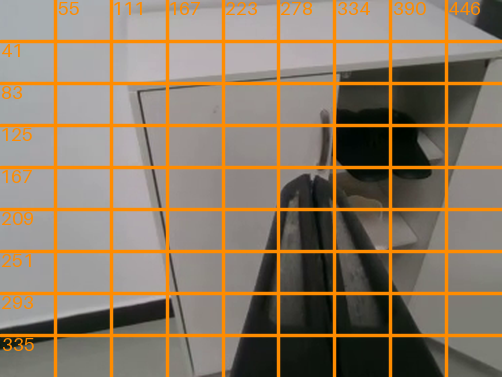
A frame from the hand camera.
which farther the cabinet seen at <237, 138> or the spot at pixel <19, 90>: spot at pixel <19, 90>
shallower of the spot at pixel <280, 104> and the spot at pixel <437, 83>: spot at pixel <280, 104>
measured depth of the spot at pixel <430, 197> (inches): 34.6
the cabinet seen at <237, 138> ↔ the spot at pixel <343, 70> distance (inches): 6.4
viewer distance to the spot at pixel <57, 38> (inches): 30.5
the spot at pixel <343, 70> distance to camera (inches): 22.5
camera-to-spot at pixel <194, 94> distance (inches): 21.6
